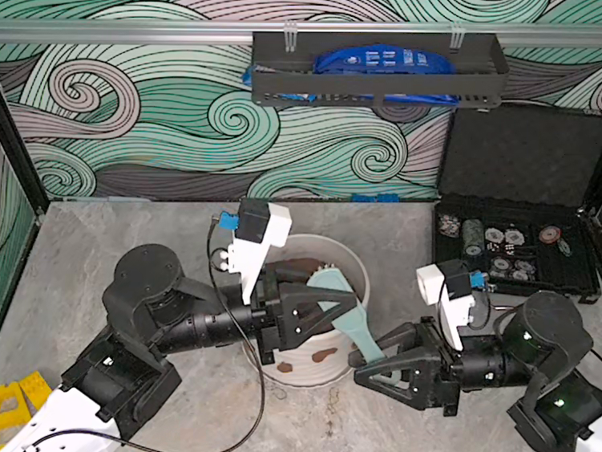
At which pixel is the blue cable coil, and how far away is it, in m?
(364, 59), 0.943 m
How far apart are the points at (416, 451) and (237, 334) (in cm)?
47.6
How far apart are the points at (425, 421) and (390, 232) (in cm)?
40.7
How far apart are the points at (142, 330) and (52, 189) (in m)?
0.868
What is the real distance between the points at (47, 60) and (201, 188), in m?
0.378
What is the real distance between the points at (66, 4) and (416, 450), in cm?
90.9
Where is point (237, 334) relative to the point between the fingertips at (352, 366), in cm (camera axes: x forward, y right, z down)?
-6.4, -11.5, -4.3
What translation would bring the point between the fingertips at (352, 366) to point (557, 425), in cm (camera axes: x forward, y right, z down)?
-5.8, 19.1, 4.4
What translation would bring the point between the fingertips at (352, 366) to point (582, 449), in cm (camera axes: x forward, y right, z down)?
-7.0, 20.9, 6.3
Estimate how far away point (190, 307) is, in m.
0.534
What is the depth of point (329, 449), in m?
0.897
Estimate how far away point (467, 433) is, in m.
0.912
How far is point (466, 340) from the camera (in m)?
0.596
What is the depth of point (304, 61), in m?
0.969
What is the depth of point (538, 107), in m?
1.094
